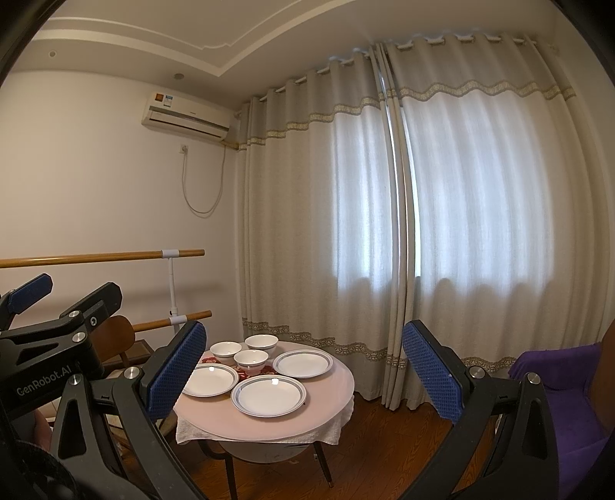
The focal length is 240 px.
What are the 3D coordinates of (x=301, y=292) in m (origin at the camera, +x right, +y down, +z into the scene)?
(-0.001, 0.317, 1.818)

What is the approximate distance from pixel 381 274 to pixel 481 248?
0.643 metres

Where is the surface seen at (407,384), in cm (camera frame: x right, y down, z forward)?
(67.2, 84.4, 121.4)

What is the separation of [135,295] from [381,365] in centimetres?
184.2

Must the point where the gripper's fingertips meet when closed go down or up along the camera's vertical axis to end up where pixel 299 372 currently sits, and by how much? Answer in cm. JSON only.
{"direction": "down", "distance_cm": 35.6}

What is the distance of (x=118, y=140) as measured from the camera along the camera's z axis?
135.4cm

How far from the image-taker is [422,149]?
3.953ft

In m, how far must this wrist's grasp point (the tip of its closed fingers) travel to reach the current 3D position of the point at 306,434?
0.464

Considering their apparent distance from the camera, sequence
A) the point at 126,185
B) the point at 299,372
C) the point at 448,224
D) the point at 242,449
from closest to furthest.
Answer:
the point at 242,449 → the point at 299,372 → the point at 448,224 → the point at 126,185

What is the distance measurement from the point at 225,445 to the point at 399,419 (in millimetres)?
1208

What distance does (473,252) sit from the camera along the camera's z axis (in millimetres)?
1080

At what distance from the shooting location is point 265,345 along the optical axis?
818mm

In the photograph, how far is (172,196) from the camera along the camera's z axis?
1.792 metres

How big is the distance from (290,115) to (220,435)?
2.101 meters

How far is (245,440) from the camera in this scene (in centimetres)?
37.6

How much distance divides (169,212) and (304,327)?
150.9 centimetres

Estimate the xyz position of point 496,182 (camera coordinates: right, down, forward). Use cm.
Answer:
(111.9, -40.5, 95.7)

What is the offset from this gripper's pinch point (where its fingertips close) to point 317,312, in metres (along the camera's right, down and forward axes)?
(0.114, 0.408, 1.563)

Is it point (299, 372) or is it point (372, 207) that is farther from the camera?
point (372, 207)

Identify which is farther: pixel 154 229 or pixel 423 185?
pixel 154 229

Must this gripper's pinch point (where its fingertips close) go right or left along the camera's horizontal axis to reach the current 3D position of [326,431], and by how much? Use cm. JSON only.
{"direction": "right", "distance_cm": 5.8}

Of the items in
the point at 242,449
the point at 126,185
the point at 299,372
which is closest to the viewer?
the point at 242,449

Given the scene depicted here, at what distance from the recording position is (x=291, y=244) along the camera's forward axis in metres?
1.844

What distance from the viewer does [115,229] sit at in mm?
1401

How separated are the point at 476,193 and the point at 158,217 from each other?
231.8 centimetres

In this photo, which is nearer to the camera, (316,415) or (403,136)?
(316,415)

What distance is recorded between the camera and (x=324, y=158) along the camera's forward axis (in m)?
1.626
